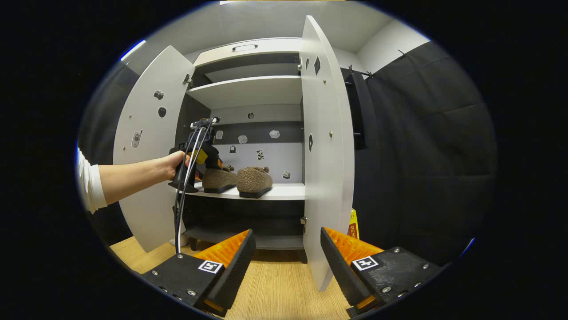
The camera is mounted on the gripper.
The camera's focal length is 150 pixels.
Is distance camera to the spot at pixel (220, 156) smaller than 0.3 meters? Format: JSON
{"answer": false}
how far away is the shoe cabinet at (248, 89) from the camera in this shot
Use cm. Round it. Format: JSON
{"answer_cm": 49}
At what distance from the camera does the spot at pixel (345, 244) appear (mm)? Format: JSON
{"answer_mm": 100}
